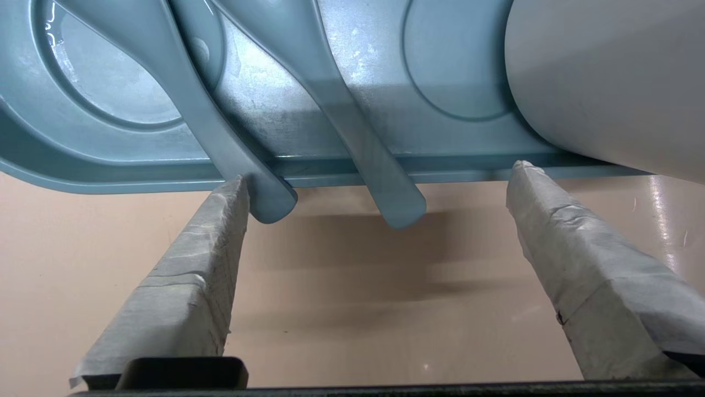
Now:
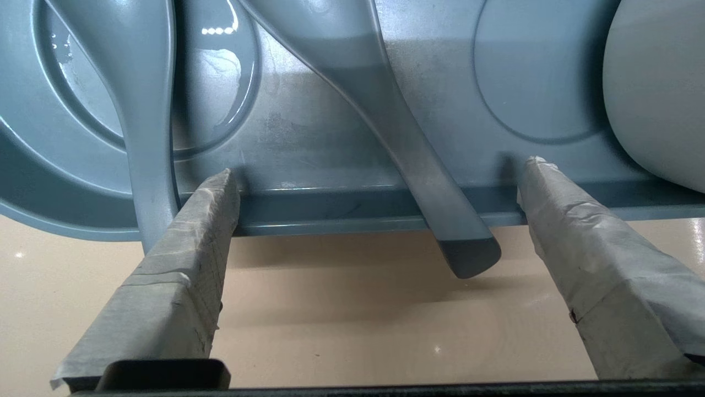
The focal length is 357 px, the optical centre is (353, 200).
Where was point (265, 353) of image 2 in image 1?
[245, 337]
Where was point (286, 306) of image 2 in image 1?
[263, 290]
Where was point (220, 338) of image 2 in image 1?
hidden
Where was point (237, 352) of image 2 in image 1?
hidden
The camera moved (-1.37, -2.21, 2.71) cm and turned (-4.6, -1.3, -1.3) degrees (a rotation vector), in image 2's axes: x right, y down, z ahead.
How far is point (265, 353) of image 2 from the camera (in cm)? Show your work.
Same point in image 1: (245, 337)
Lens distortion: small
Corrected for the turn = (245, 337) rotated by (4.6, 1.3, 1.3) degrees = (254, 302)
Shift in y = 302 - 353 = -51 px
Pixels from centre = 302 - 200 = 102 px
Depth = (focal length * move down - pixels from centre * move ahead) / shift = (357 * (-2.21) - 102 * 2.71) / (-51) = (-788.97 - 276.42) / (-51) = -1065.39 / (-51) = 20.9 cm
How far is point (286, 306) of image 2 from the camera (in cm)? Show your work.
Same point in image 1: (263, 290)
Lens distortion: small
Corrected for the turn = (263, 290) rotated by (4.6, 1.3, 1.3) degrees = (271, 258)
Shift in y = 258 - 306 = -48 px
Pixels from centre = 258 - 200 = 58 px
Depth = (focal length * move down - pixels from centre * move ahead) / shift = (357 * (-2.21) - 58 * 2.71) / (-48) = (-788.97 - 157.18) / (-48) = -946.15 / (-48) = 19.7 cm
